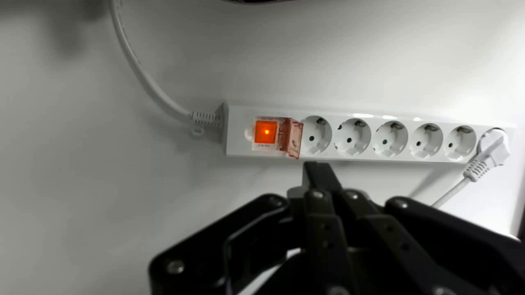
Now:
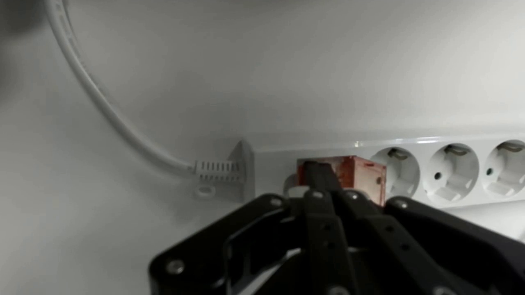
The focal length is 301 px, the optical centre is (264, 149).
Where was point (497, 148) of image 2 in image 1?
[391, 126]
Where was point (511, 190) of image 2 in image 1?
[393, 154]
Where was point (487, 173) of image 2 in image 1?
[383, 143]
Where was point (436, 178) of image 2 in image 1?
[348, 141]
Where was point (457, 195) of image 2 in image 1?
[357, 152]
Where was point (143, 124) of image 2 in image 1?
[162, 85]
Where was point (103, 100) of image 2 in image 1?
[138, 67]
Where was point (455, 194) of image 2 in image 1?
[356, 151]
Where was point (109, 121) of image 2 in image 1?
[141, 81]
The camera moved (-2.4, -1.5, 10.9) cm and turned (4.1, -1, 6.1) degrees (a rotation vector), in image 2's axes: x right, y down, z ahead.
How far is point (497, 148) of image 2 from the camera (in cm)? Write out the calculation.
Match in image 1: (391, 126)
Lens distortion: small
With the camera's turn undone = (391, 126) rotated by (-4.1, 1, -6.1) degrees = (395, 134)
Shift in x = 395 - 497 = -102 px
Pixels from centre = 395 - 264 = 131 px
Depth = (focal length · move right - pixels from centre · move ahead) / shift = (301 · (-2.4) - 131 · 10.9) / (-102) = (-722.4 - 1427.9) / (-102) = -2150.3 / (-102) = 21.1 cm
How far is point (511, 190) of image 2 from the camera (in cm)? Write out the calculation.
Match in image 1: (393, 154)
Lens distortion: small
With the camera's turn undone = (393, 154) rotated by (-4.1, 1, -6.1) degrees = (400, 162)
Shift in x = 400 - 511 = -111 px
Pixels from centre = 400 - 264 = 136 px
Depth = (focal length · move right - pixels from centre · move ahead) / shift = (301 · (-2.4) - 136 · 10.9) / (-111) = (-722.4 - 1482.4) / (-111) = -2204.8 / (-111) = 19.9 cm
